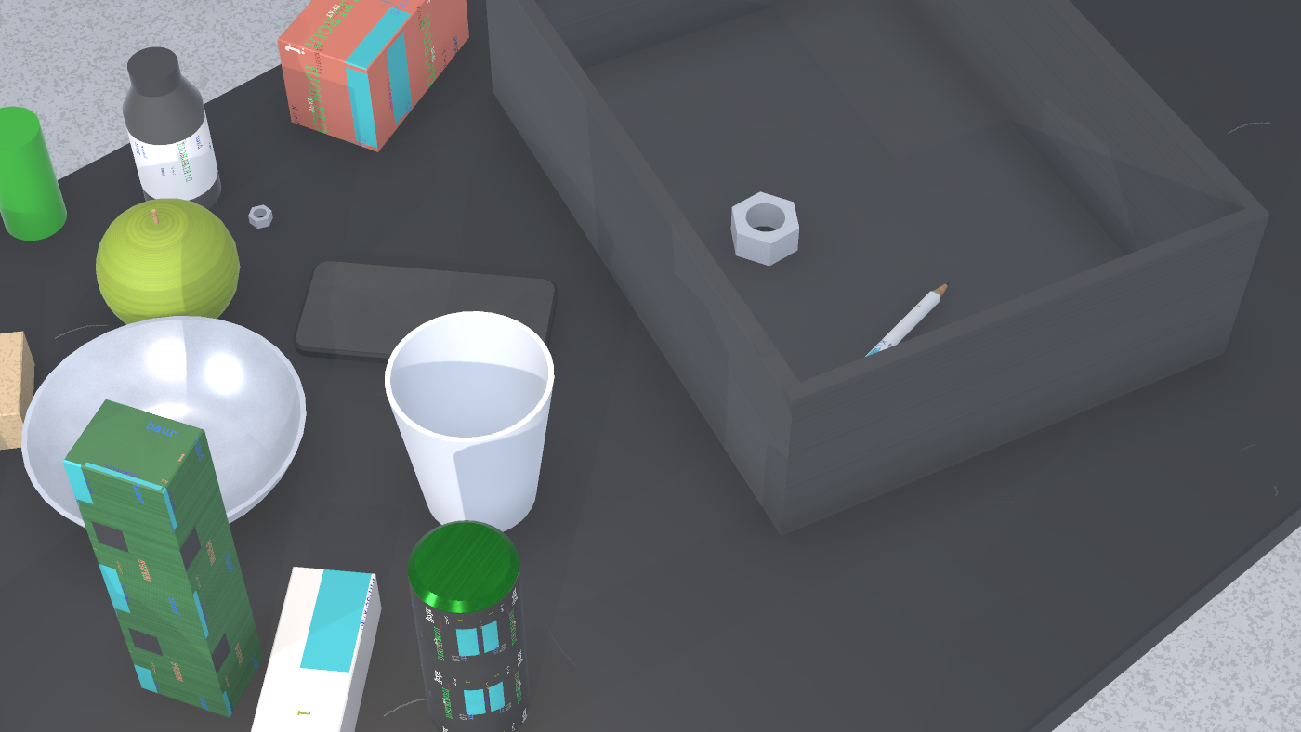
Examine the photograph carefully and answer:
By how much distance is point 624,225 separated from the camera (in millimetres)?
1239

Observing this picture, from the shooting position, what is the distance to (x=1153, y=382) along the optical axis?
1243 millimetres

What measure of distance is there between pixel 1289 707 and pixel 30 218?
4.473 feet

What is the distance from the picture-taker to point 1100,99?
49.91 inches

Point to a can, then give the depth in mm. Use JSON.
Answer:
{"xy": [470, 628], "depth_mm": 996}

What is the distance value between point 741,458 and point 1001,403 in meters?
0.15

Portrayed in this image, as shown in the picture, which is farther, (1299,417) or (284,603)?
(1299,417)

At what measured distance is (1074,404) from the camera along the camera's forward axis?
1218 millimetres

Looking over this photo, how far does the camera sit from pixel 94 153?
2.59 metres

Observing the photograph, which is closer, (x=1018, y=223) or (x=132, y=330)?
(x=132, y=330)

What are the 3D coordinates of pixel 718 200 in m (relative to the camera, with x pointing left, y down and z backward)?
(-0.043, -0.105, -1.333)

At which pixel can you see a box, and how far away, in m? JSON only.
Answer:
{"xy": [366, 62], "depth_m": 1.312}

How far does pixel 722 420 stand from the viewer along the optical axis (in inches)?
47.10

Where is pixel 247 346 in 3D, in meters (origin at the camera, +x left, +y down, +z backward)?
(0.231, -0.011, -1.209)

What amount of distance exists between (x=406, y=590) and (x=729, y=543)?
0.18m

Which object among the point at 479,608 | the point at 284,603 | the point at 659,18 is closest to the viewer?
the point at 479,608

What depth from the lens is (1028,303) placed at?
1.12 m

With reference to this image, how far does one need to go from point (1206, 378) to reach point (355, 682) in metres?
0.53

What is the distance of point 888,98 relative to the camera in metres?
1.39
